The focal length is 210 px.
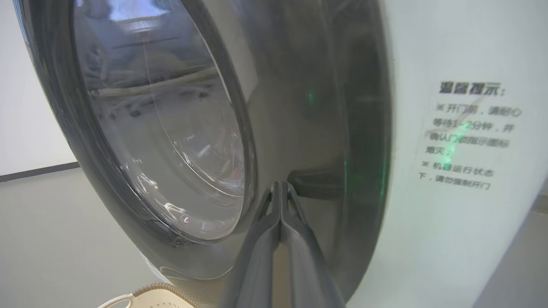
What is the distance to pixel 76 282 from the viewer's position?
549mm

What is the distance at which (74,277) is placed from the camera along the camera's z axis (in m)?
0.561

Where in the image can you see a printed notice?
(469,134)
